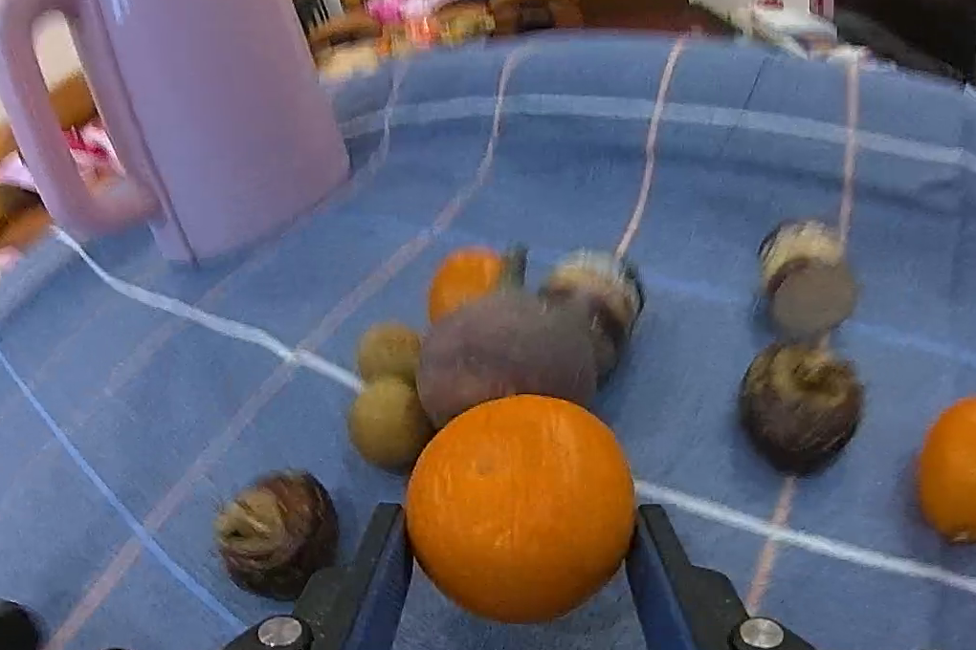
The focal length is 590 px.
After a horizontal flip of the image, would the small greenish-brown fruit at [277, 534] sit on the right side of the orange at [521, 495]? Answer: yes
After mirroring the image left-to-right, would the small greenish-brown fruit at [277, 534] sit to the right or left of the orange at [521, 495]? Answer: right
